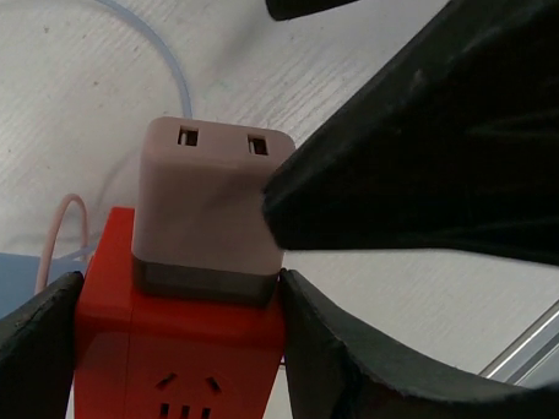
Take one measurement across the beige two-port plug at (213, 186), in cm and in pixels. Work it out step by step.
Actual size ≈ 4.9 cm
Edge pixels: (201, 299), (221, 124)
Size in pixels = sqrt((221 - 201)^2 + (299 - 124)^2) = 176 px
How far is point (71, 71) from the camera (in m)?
0.214
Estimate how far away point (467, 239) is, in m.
0.072
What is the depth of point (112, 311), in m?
0.128
